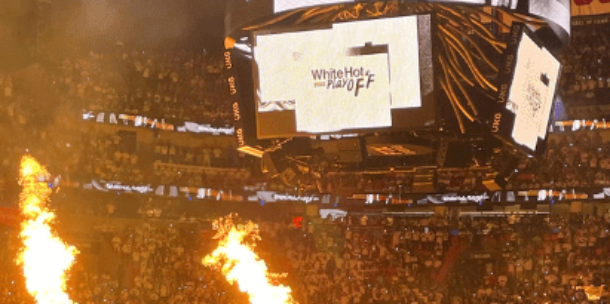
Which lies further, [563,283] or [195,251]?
[195,251]

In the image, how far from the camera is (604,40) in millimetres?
32076

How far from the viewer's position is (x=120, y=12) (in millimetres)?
34312

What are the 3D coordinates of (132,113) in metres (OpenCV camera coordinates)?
(-5.22, -1.17, 32.96)

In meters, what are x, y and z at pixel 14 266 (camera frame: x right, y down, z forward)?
(-7.28, 2.86, 27.18)

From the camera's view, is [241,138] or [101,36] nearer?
[241,138]

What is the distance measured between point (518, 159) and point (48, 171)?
701 inches

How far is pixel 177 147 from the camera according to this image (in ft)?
115

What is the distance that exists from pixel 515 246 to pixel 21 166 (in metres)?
13.8

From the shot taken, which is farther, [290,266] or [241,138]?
[290,266]

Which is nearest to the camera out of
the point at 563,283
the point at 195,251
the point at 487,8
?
the point at 487,8

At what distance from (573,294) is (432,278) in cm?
521

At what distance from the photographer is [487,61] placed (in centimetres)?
1465

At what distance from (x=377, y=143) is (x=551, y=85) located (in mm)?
2777

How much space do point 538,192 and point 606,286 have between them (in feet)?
17.0

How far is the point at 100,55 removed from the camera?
1308 inches

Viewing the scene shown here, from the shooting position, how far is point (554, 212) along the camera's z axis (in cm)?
3280

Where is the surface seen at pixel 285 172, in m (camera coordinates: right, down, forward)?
(-0.29, 0.32, 16.55)

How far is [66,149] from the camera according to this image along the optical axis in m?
31.2

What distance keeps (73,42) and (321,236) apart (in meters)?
9.53

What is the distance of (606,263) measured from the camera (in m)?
27.6

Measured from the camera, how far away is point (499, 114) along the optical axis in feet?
45.6

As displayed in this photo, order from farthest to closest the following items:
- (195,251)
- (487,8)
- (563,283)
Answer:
1. (195,251)
2. (563,283)
3. (487,8)
